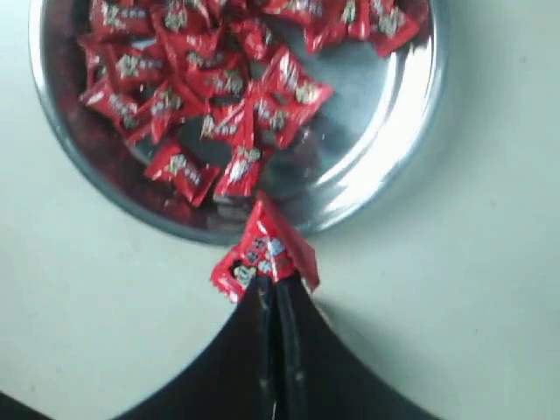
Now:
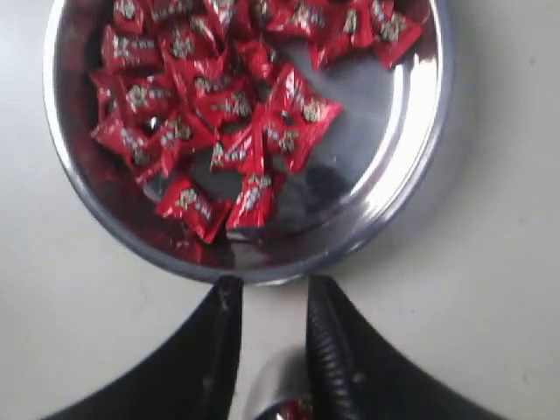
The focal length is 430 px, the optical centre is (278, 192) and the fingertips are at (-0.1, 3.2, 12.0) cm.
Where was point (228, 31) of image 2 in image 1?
[223, 10]
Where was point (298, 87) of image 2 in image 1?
[292, 71]
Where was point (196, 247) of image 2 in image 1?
[184, 208]
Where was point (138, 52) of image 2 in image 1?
[129, 22]
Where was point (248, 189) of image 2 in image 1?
[237, 161]
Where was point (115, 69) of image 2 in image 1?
[105, 36]
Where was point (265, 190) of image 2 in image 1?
[253, 163]
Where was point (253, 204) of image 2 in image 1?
[241, 175]
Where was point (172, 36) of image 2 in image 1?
[165, 8]
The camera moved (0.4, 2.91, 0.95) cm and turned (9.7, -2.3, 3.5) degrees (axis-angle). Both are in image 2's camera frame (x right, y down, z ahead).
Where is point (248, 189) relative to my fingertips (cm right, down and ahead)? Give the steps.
Same point in image 1: (237, 161)
Lens distortion: small
Corrected for the turn = (237, 161) rotated by (-9.7, 2.3, -3.5) degrees = (255, 236)
Disparity in y = 236 − 189 = 47 px
Pixels from centre = 236 − 192 = 44 px
Depth = (focal length × move down − pixels from centre × move ahead) / disparity = (430 × 2.91 − 44 × 0.95) / 47 = (1251.3 − 41.8) / 47 = 1209.5 / 47 = 25.7 cm
Right of the camera = (x − centre x) × depth / focal length = (248 − 278) × 25.7 / 430 = -1.8 cm
Down from the camera = (y − centre y) × depth / focal length = (189 − 192) × 25.7 / 430 = -0.2 cm
From the fingertips = (right, down, depth) − fingertips = (-1.8, -0.2, 25.7) − (-0.1, 3.2, 12.0) = (-1.7, -3.4, 13.7) cm
Would closing now pinch that exact spot? no
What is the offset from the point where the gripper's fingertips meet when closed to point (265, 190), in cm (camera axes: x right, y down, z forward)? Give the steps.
Same point in image 1: (253, 163)
Lens distortion: small
Corrected for the turn = (253, 163) rotated by (-9.7, 2.3, -3.5) degrees = (271, 237)
Disparity in y = 237 − 190 = 47 px
Pixels from centre = 237 − 192 = 45 px
Depth = (focal length × move down − pixels from centre × move ahead) / disparity = (430 × 2.91 − 45 × 0.95) / 47 = (1251.3 − 42.75) / 47 = 1208.55 / 47 = 25.7 cm
Right of the camera = (x − centre x) × depth / focal length = (265 − 278) × 25.7 / 430 = -0.8 cm
Down from the camera = (y − centre y) × depth / focal length = (190 − 192) × 25.7 / 430 = -0.1 cm
From the fingertips = (right, down, depth) − fingertips = (-0.8, -0.1, 25.7) − (-0.1, 3.2, 12.0) = (-0.7, -3.3, 13.7) cm
Would closing now pinch that exact spot? no
